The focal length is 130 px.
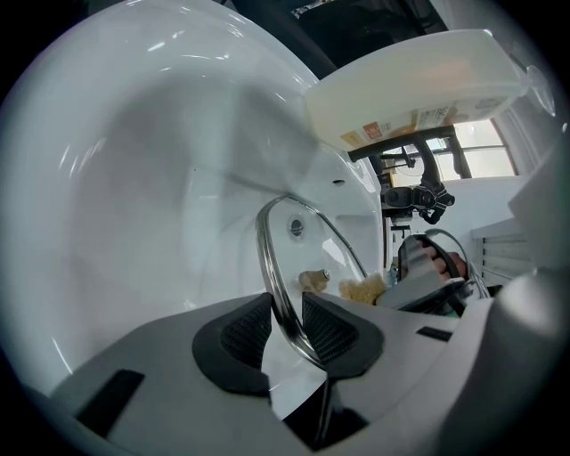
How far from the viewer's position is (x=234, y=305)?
7.7cm

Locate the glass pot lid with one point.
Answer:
(306,240)

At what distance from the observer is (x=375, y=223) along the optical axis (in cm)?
38.4

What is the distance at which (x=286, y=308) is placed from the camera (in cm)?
9.3

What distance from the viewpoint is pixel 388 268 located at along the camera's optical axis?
0.84m

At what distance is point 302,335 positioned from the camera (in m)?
0.08

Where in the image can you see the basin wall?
(134, 177)

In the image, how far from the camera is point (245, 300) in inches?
3.30

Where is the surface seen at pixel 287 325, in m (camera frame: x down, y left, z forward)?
(0.074, -0.001, 0.087)

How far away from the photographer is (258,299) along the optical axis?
0.09m

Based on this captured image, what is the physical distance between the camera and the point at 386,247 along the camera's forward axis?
0.88 metres

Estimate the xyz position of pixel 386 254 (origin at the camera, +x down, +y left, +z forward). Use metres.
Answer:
(0.210, -0.762, 0.861)
